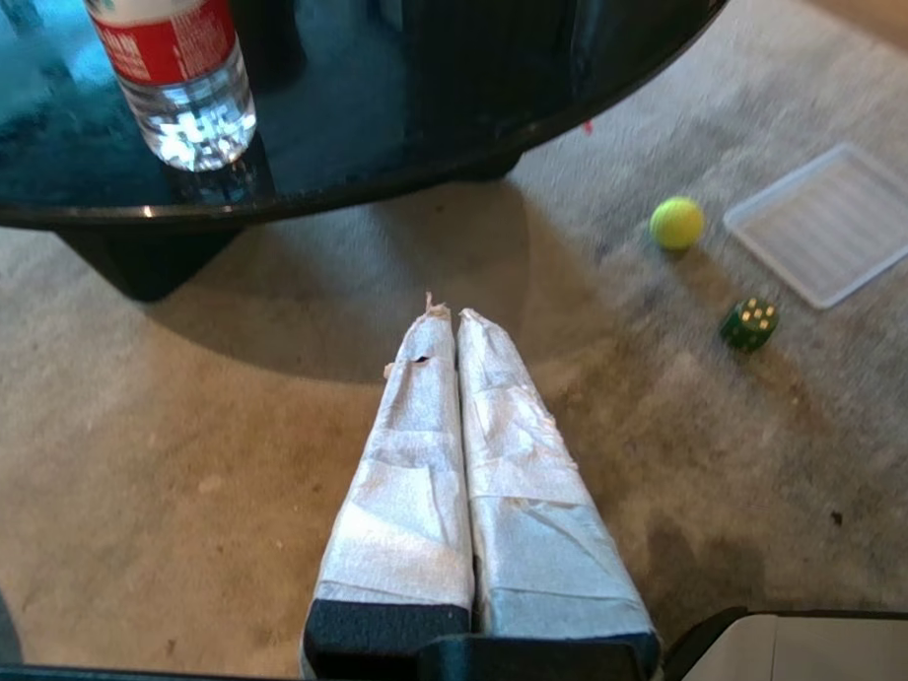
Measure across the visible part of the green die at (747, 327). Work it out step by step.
Physical size ≈ 6.8 cm
Opposite edges: (733, 347), (766, 301)
Size in pixels = √((766 - 733)² + (347 - 301)²) = 57 px
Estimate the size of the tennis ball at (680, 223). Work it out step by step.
Physical size ≈ 6.8 cm
Opposite edges: (650, 223), (703, 223)
Size in pixels = 703 - 650 = 53 px
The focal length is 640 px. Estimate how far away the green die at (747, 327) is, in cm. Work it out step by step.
Depth = focal length · physical size / size in pixels = 640 · 6.8 / 57 = 76.4 cm
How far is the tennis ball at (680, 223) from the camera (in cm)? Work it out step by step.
Depth = focal length · physical size / size in pixels = 640 · 6.8 / 53 = 82.1 cm
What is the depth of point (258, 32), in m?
0.431
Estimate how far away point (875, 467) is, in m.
0.742
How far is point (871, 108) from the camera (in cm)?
101.9
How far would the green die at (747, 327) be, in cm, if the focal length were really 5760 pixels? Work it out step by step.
Depth = focal length · physical size / size in pixels = 5760 · 6.8 / 57 = 687.2 cm
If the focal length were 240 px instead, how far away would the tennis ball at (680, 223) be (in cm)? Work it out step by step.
Depth = focal length · physical size / size in pixels = 240 · 6.8 / 53 = 30.8 cm
